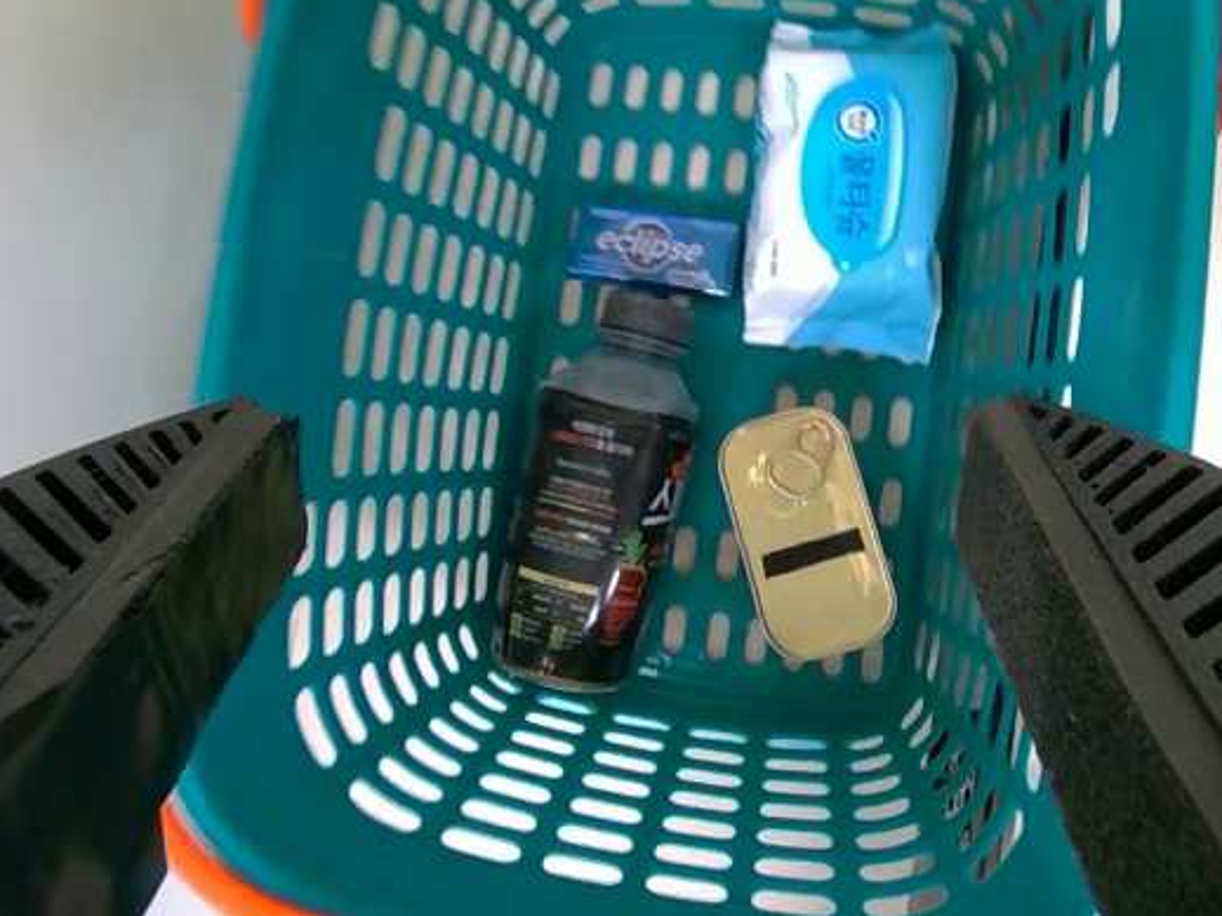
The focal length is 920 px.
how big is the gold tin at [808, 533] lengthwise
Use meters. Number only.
0.101
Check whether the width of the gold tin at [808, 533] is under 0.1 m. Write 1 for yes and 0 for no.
1
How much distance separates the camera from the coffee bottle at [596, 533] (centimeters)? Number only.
36.8
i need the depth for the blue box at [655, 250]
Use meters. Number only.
0.421
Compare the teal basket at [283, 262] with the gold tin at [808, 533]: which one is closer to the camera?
teal basket
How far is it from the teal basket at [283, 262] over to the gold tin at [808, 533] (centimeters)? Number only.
22.7
